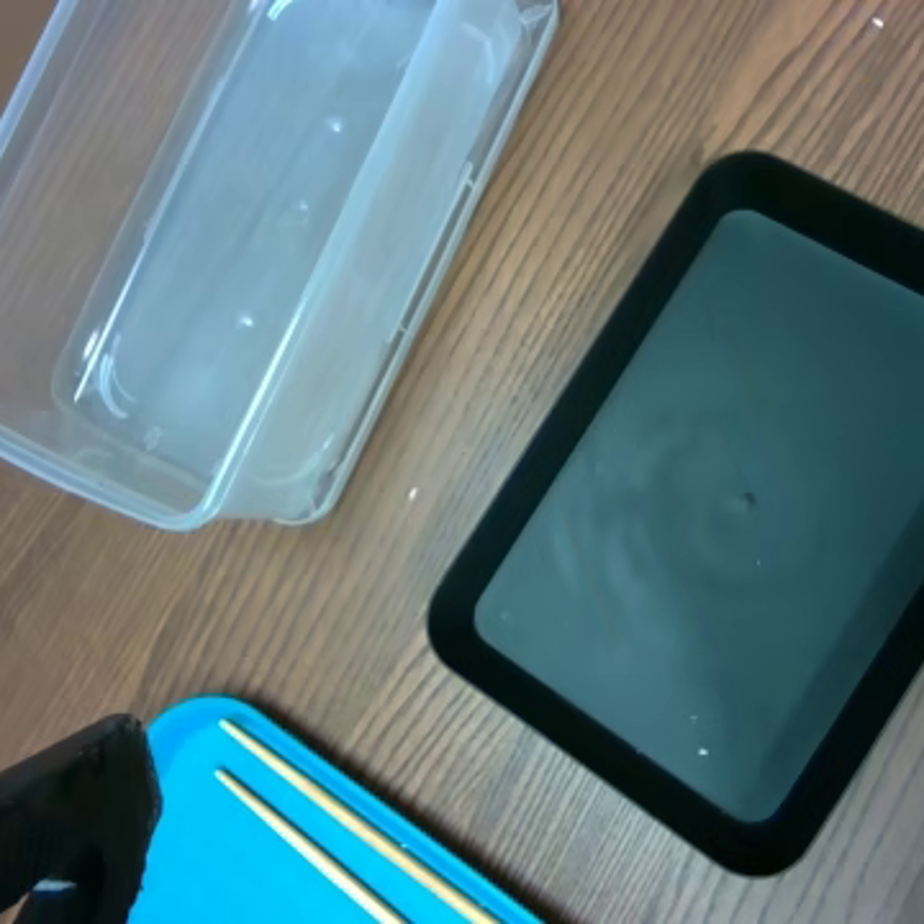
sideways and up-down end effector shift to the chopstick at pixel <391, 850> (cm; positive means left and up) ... [7.5, -26.1]
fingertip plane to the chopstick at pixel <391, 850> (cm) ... 20.8
